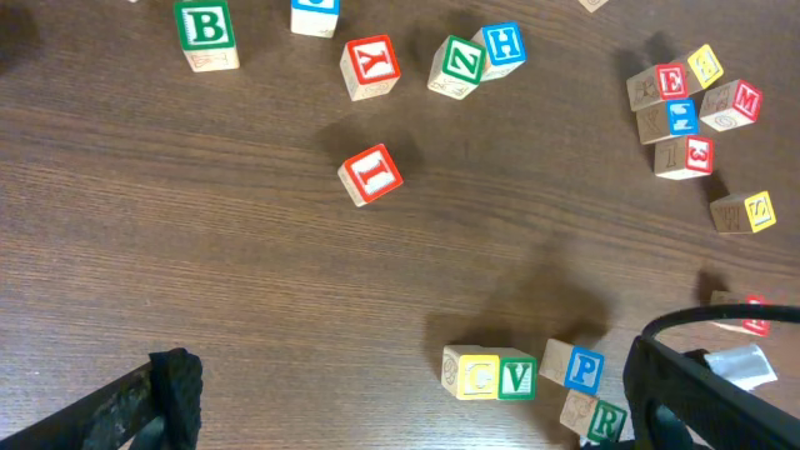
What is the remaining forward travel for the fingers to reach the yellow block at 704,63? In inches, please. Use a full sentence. To be level with the yellow block at 704,63, the gripper must still advance 12.2 in.
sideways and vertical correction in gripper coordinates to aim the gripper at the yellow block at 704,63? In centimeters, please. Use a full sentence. The in-plane displacement from the gripper axis to the yellow block at 704,63 amounts to 26.7 cm to the right and 4.5 cm up.
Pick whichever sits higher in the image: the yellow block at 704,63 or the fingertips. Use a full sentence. The yellow block at 704,63 is higher in the image.
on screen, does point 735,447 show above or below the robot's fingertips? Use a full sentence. In the image, point 735,447 is below the robot's fingertips.
